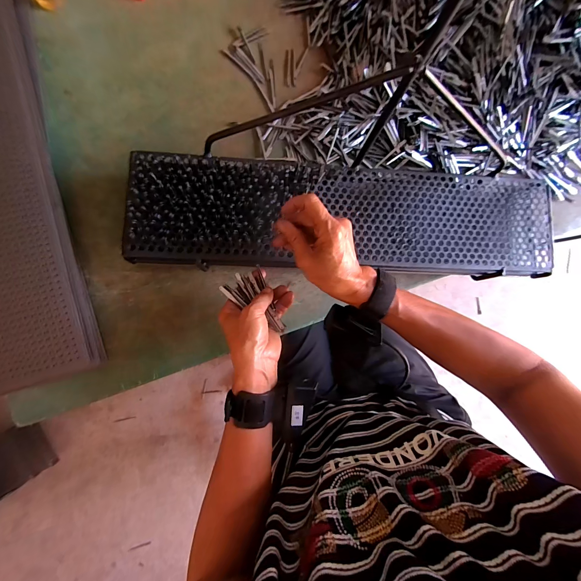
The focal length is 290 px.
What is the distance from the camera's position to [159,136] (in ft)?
1.52

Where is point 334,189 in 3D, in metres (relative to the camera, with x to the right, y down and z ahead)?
(0.062, -0.142, 0.407)

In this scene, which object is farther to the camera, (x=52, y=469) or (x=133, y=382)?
(x=52, y=469)

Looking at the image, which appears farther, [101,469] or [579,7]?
[101,469]

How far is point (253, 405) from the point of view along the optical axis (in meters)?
0.30

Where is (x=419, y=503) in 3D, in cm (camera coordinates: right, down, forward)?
(9.9, 16.3, 22.2)

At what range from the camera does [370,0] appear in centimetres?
45.2

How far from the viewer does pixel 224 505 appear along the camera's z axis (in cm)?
28.4

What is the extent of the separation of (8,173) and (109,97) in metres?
0.18

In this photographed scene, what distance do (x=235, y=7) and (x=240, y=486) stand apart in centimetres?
68.4

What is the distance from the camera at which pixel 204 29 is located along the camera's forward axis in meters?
0.47

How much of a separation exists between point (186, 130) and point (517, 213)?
0.52 m

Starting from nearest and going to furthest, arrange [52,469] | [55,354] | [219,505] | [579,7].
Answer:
[219,505]
[55,354]
[579,7]
[52,469]

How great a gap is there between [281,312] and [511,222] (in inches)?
14.30

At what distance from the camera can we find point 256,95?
1.548 feet

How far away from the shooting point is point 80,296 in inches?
15.65

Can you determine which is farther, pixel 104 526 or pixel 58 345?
pixel 104 526

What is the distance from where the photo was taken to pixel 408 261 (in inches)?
16.03

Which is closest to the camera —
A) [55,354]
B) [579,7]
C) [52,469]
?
[55,354]

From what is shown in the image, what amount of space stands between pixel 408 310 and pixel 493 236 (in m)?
0.22

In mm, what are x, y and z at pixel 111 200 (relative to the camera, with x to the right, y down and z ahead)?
(-270, -136, 438)

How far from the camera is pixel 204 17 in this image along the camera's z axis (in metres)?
0.47

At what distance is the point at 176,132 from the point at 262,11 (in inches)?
9.94
